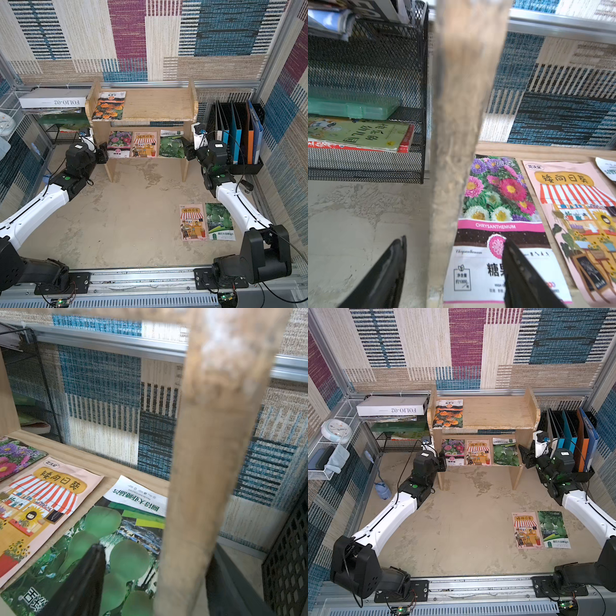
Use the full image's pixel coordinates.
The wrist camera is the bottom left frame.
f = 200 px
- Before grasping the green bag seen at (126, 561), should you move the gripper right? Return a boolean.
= False
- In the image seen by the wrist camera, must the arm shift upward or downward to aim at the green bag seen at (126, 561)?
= down
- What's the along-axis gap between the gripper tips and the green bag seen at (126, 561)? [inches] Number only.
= 3
